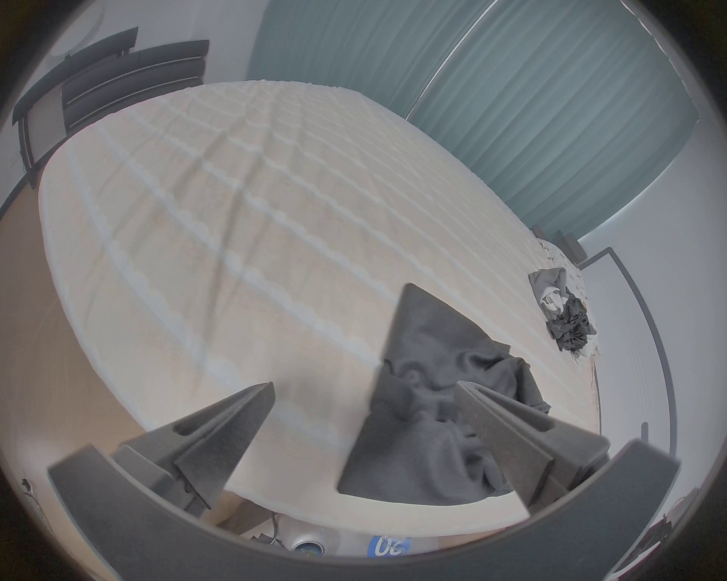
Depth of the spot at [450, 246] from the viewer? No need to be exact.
0.34 m
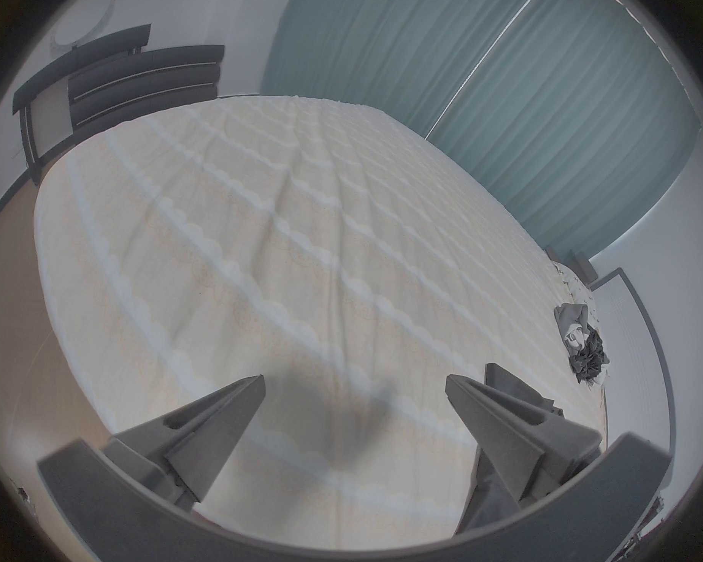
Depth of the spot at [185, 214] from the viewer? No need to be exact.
0.15 m
